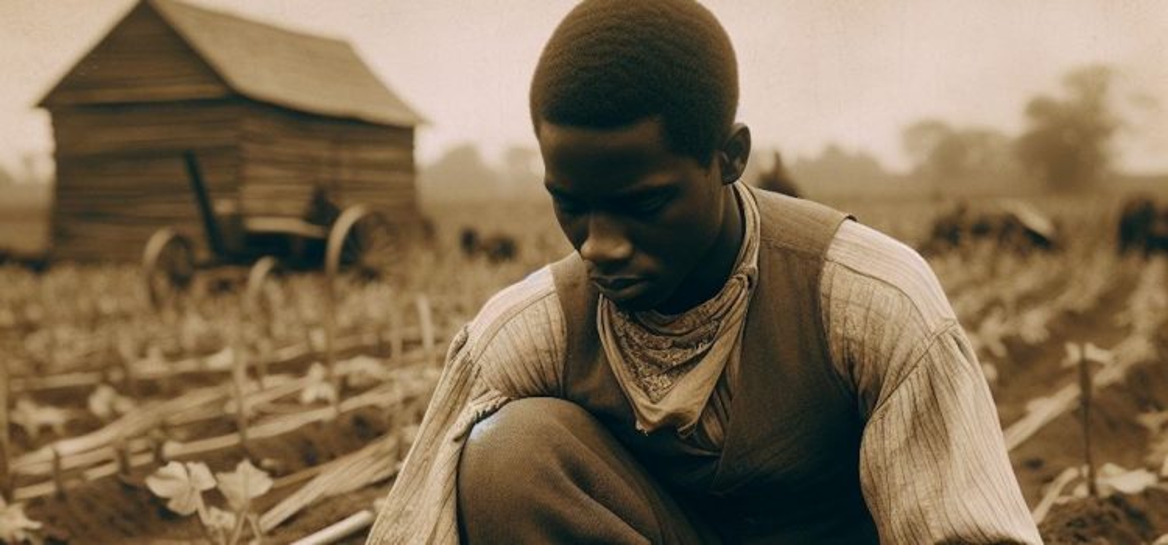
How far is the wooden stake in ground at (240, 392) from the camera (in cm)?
313.2
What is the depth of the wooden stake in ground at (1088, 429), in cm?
261.0
